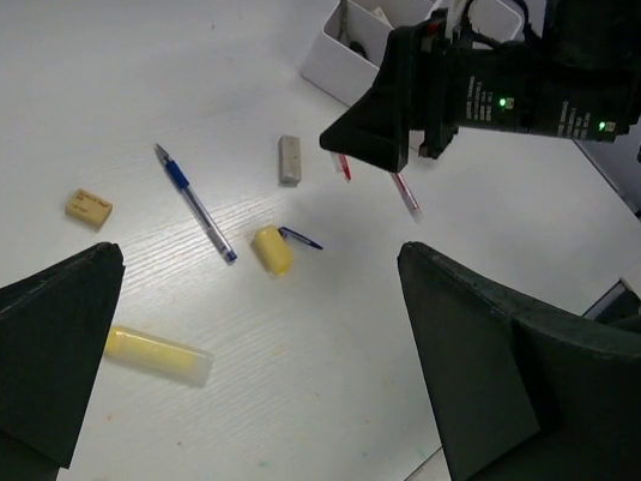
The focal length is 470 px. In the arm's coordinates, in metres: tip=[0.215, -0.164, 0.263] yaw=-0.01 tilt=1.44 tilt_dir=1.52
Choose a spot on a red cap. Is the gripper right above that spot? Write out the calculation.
Red cap: at (342, 166)
Going straight down, the gripper lands at: (165, 386)
Gap right in the picture ≈ 0.166 m
Gap up in the picture ≈ 0.240 m
Picture right, in the arm's axes = (cos(yaw), sin(yaw)) = (cos(-0.01), sin(-0.01)) = (1.000, -0.010)
Picture up, in the arm's axes = (-sin(yaw), cos(yaw)) = (0.010, 1.000)
Move = gap right · picture right + gap up · picture up = 0.166 · (1.000, -0.010) + 0.240 · (0.010, 1.000) = (0.168, 0.238) m
Goal = tip + move = (0.215, -0.164) + (0.168, 0.238) = (0.383, 0.074) m
Distance to move = √(0.168² + 0.238²) = 0.291 m
Lined up (within 0.02 m)? 0.291 ≥ 0.02, so no
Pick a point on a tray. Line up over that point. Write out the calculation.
Tray: at (332, 64)
Going straight down, the gripper lands at: (165, 386)
Gap right in the picture ≈ 0.142 m
Gap up in the picture ≈ 0.344 m
Picture right, in the arm's axes = (cos(yaw), sin(yaw)) = (cos(-0.01), sin(-0.01)) = (1.000, -0.010)
Picture up, in the arm's axes = (-sin(yaw), cos(yaw)) = (0.010, 1.000)
Move = gap right · picture right + gap up · picture up = 0.142 · (1.000, -0.010) + 0.344 · (0.010, 1.000) = (0.145, 0.343) m
Goal = tip + move = (0.215, -0.164) + (0.145, 0.343) = (0.360, 0.179) m
Distance to move = √(0.145² + 0.343²) = 0.372 m
Lined up before the move (within 0.02 m)? 0.372 ≥ 0.02, so no
